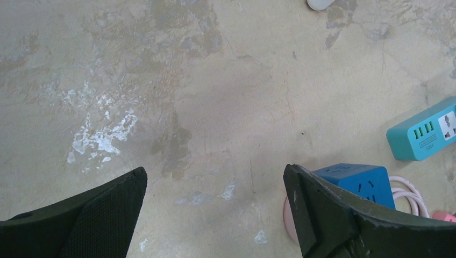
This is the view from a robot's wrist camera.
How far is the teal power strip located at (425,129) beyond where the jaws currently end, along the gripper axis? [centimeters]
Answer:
Looks like 12.9 cm.
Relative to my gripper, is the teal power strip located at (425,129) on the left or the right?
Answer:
My answer: right.
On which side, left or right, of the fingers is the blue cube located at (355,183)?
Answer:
Confirmed: right.
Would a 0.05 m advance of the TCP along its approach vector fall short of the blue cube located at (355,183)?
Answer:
no
